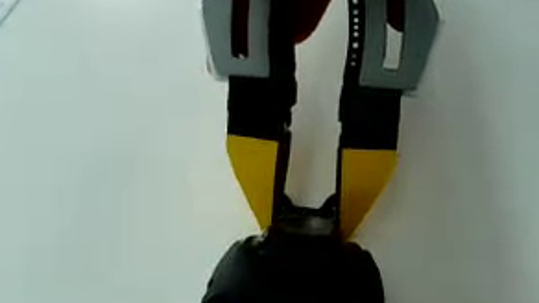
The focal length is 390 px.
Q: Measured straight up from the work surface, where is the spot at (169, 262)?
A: 0.0cm
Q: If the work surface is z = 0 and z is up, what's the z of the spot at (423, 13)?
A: 8.6cm
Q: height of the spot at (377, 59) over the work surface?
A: 7.1cm
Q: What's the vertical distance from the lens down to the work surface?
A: 16.3cm
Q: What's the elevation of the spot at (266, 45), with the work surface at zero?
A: 7.2cm
